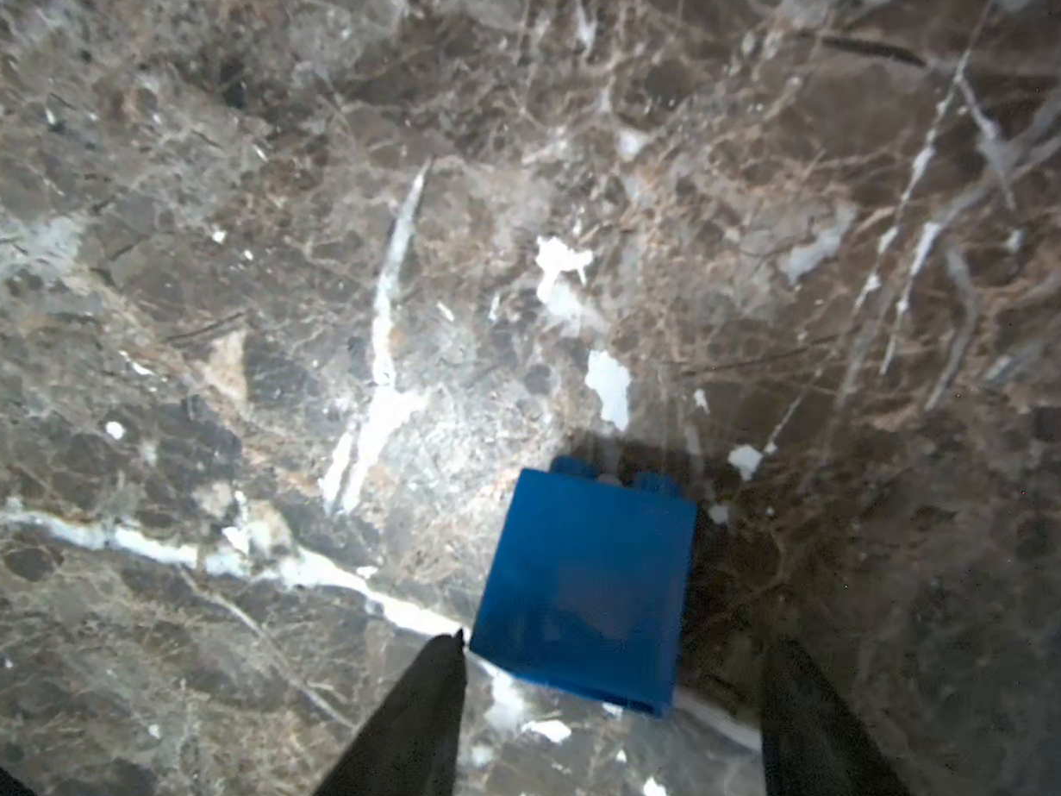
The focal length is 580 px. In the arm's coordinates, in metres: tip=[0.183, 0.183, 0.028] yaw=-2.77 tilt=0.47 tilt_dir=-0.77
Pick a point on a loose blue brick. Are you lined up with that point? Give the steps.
Loose blue brick: at (584, 592)
Spot straight below the gripper: (609, 660)
Offset right in the image ≈ -0.004 m
Offset up in the image ≈ 0.011 m
Image right, in the arm's axes = (cos(yaw), sin(yaw)) = (cos(-2.77), sin(-2.77)) = (-0.932, -0.363)
Image up, in the arm's axes = (-sin(yaw), cos(yaw)) = (0.363, -0.932)
Move = offset right × image right + offset up × image up = -0.004 × (-0.932, -0.363) + 0.011 × (0.363, -0.932) = (0.008, -0.009) m
New position = tip + move = (0.183, 0.183) + (0.008, -0.009) = (0.191, 0.174) m
Distance to move = √(0.008² + (-0.009)²) = 0.012 m
Lined up (within 0.02 m)? 0.012 < 0.02, so yes
